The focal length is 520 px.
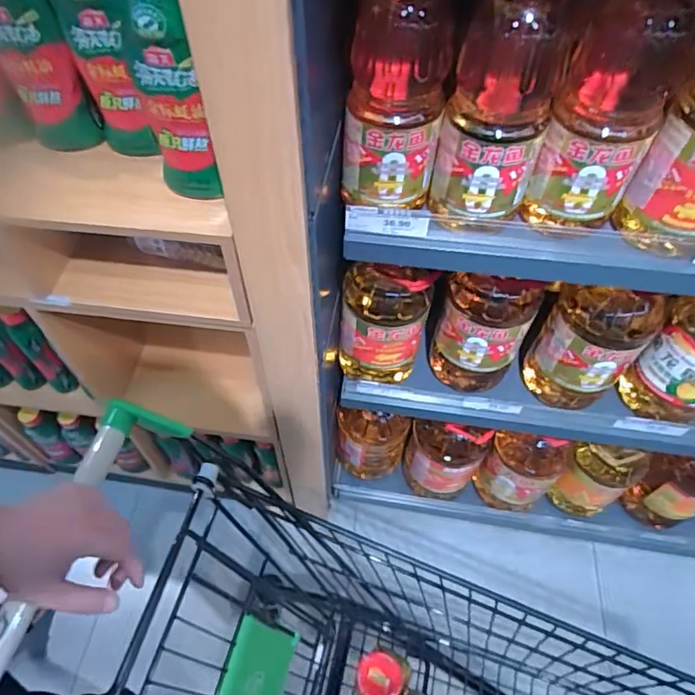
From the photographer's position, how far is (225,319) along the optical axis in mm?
695

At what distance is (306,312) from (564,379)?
18.97 inches

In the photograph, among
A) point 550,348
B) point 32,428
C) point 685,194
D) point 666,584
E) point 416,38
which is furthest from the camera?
point 666,584

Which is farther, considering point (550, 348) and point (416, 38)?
point (550, 348)

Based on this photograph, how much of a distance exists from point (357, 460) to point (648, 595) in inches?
31.97

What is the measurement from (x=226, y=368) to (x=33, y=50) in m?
0.656

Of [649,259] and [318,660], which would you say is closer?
[649,259]

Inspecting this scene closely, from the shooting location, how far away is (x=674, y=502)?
1.137 meters

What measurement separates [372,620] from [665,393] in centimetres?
61.9

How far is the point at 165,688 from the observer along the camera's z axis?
469 mm

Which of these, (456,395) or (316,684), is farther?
(456,395)

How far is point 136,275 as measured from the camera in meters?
0.737

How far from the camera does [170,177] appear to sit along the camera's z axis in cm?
58.9

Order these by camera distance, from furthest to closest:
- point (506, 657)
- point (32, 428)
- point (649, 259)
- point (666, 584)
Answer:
1. point (666, 584)
2. point (32, 428)
3. point (506, 657)
4. point (649, 259)

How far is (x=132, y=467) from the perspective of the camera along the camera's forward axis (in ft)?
4.190

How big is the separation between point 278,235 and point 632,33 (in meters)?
0.377

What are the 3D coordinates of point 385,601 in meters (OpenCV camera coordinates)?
(0.055, 0.390, 0.793)

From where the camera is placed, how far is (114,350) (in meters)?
1.001

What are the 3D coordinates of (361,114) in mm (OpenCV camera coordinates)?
(13, -250, 567)

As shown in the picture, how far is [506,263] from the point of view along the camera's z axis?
0.659 m

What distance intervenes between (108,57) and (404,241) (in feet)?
1.284

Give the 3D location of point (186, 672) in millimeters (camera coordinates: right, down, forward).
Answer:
(-162, 323, 493)

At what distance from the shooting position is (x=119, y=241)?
72.7 cm
